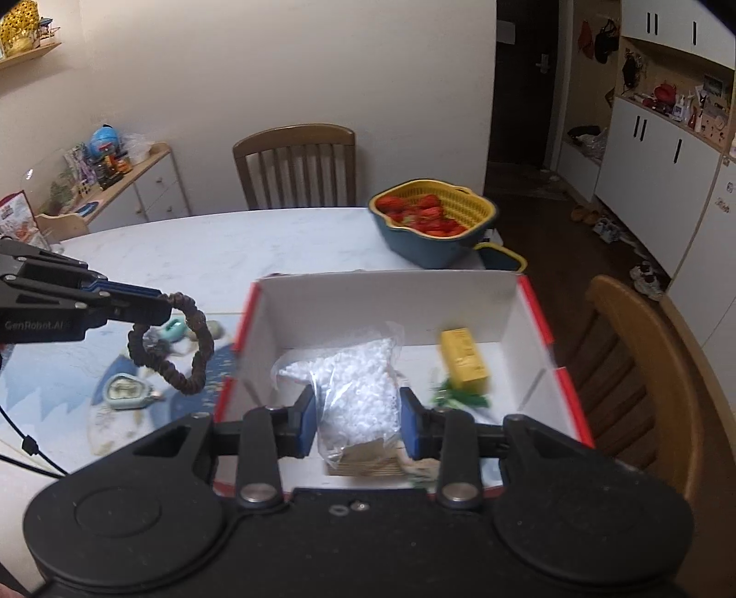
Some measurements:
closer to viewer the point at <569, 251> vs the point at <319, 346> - the point at <319, 346>
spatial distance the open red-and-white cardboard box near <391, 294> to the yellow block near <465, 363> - 4.2 inches
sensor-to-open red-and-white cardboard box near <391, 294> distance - 14.0 inches
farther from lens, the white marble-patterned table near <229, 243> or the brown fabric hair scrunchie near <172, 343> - the white marble-patterned table
